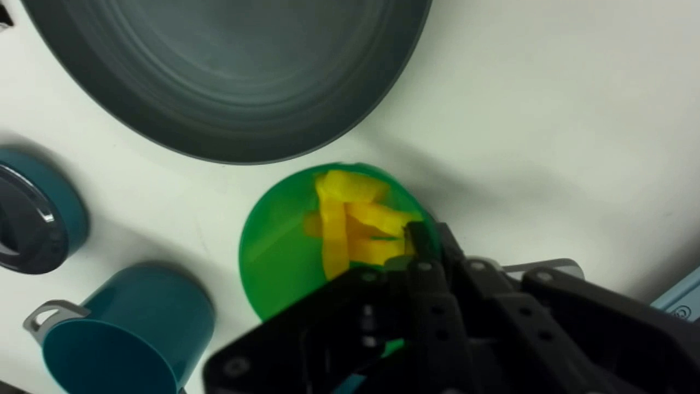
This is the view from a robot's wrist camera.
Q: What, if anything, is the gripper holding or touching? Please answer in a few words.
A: The rim of a green bowl
Q: Tell me how far into the scene the spot @ [44, 213] sits, measured from the camera. Reply in plain English.
A: 12.2 inches.
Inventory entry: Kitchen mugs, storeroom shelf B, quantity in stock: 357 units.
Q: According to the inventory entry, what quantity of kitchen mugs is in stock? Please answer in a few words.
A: 357 units
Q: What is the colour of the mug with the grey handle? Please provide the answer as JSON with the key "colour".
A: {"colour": "teal"}
Q: Does the spot @ [163, 312] appear closer to the camera than the point at [584, 134] in this picture?
A: no
Q: What's the as-the-crow-flies distance from the spot @ [163, 312] to the spot @ [235, 131]? Reply in plain English.
A: 6.2 inches or so.
Q: how far away is the point at [69, 305] from the camera in this shot
Reply in plain English.
A: Maybe 11.2 inches.
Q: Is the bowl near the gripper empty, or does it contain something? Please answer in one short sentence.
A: The bowl contains several yellow pieces.
